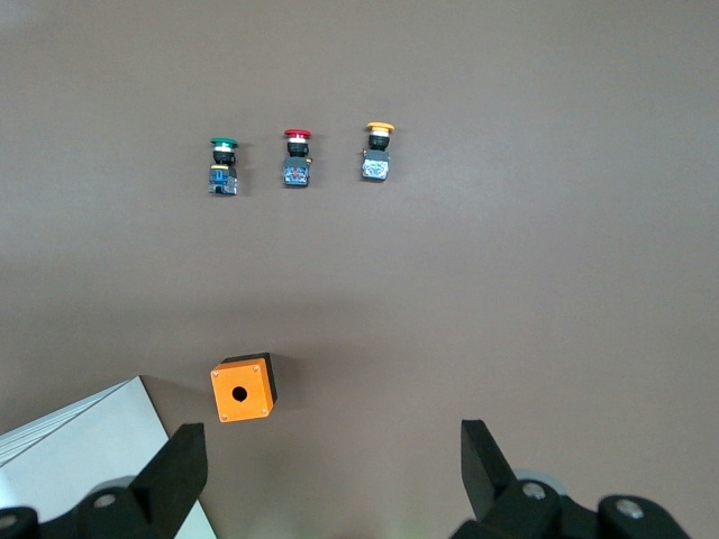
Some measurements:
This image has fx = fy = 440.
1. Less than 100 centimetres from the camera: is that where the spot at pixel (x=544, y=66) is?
Yep.
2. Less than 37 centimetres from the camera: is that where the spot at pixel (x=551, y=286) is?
Nope.
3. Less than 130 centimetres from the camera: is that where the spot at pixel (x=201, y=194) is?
Yep.
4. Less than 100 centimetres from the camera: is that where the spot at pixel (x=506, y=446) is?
Yep.
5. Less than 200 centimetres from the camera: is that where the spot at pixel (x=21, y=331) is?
Yep.
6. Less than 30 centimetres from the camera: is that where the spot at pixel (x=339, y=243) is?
Nope.
